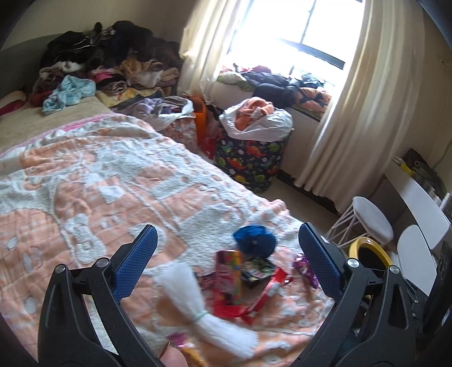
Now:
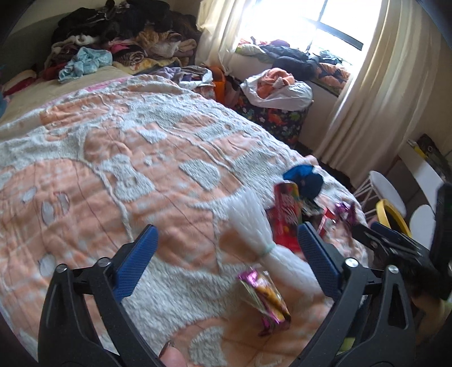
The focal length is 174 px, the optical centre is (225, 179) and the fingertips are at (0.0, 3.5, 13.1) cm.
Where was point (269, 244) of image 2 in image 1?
[199, 313]
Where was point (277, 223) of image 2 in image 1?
[214, 290]
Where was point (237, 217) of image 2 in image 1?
[168, 289]
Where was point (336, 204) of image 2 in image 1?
[296, 258]
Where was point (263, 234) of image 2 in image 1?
[194, 304]
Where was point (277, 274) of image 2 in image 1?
[207, 338]
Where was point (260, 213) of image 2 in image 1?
[191, 286]
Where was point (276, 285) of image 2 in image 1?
[204, 347]
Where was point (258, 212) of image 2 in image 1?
[188, 284]
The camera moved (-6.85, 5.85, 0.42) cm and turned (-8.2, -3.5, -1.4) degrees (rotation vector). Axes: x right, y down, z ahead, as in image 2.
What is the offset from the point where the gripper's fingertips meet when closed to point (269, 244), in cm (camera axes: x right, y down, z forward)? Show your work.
In image 1: (199, 313)
Lens distortion: too large to triangulate
Estimated depth ≈ 16.5 cm
Right of the camera ≈ 4.5 cm
Down from the camera ≈ 6.6 cm
From the fingertips = (right, down, depth) - fingertips = (4.5, 6.6, 16.5) - (0.0, 3.5, 13.1) = (4.5, 3.1, 3.4) cm
If I closed now, would that point be between the fingertips? no
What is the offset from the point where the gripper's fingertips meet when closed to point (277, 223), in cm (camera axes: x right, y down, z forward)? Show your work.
In image 1: (214, 290)
Lens distortion: too large to triangulate
Estimated depth ≈ 20.2 cm
Right of the camera ≈ 6.4 cm
Down from the camera ≈ 5.3 cm
From the fingertips = (right, down, depth) - fingertips = (6.4, 5.3, 20.2) - (0.0, 3.5, 13.1) = (6.4, 1.8, 7.1) cm
If I closed now, would that point be between the fingertips? no
